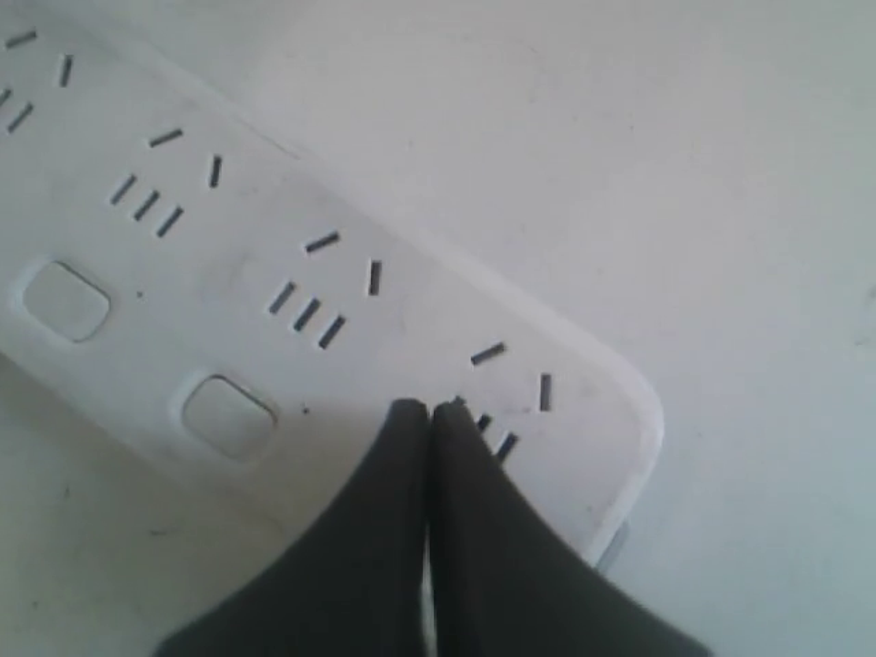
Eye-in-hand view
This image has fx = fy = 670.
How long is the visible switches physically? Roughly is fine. 2 centimetres
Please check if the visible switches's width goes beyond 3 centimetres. no
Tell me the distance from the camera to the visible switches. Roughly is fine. 15 centimetres
